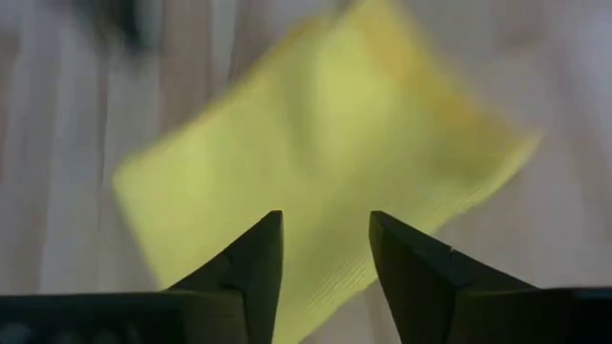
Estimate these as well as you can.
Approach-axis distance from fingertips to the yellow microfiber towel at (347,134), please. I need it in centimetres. 10
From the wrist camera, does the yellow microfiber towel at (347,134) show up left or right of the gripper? right
